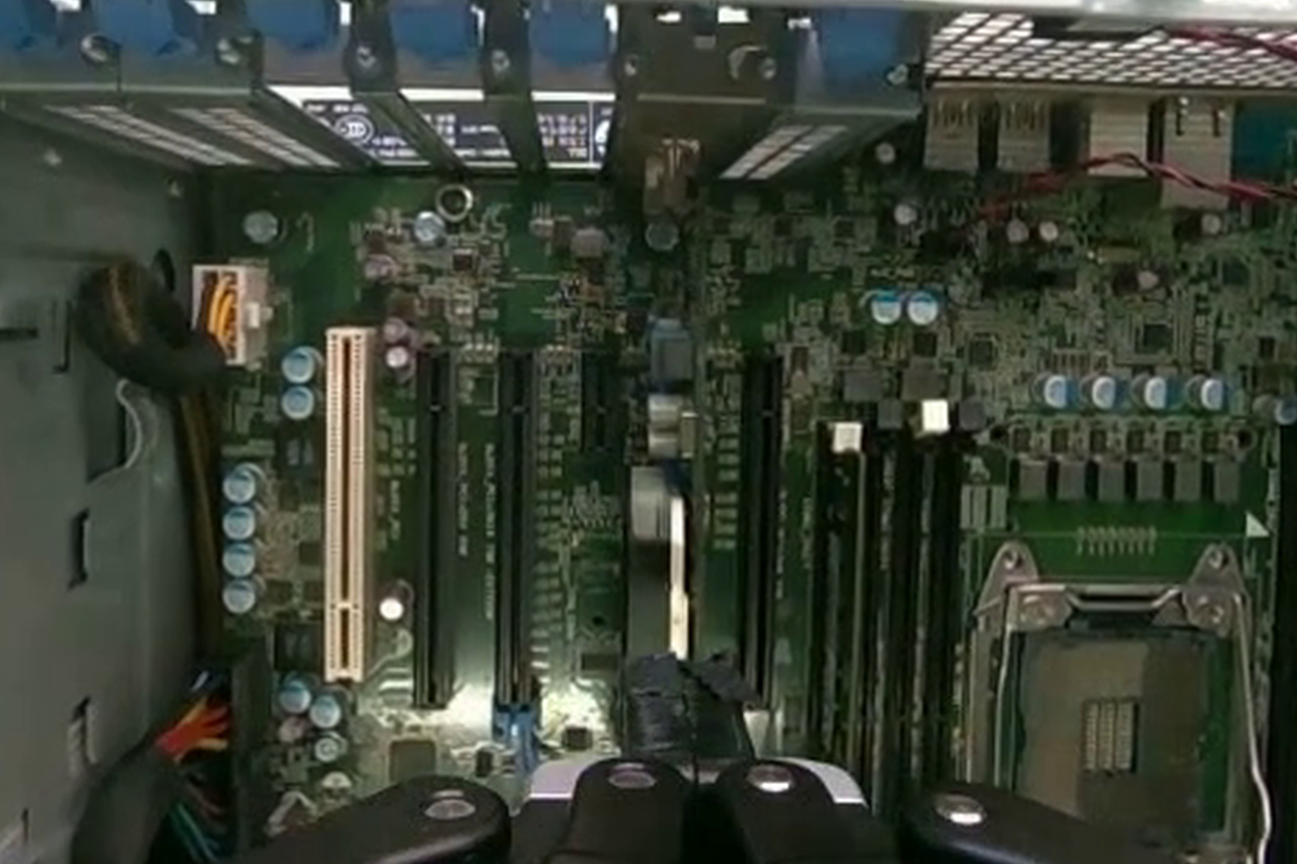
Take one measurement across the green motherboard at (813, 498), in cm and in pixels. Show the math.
Actual span ≈ 27.2 cm
Endpoints: (223, 478), (1279, 514)
Span in pixels = √((1279 − 223)² + (514 − 478)²) = 1057 px
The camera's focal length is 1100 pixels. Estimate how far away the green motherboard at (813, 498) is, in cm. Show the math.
Distance = focal length × actual span ÷ span in pixels = 1100 × 27.2 ÷ 1057 = 28.3 cm
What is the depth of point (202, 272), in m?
0.25
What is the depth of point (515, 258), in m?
0.28
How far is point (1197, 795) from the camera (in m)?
0.29
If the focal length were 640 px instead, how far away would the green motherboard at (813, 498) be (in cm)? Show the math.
Distance = focal length × actual span ÷ span in pixels = 640 × 27.2 ÷ 1057 = 16.5 cm
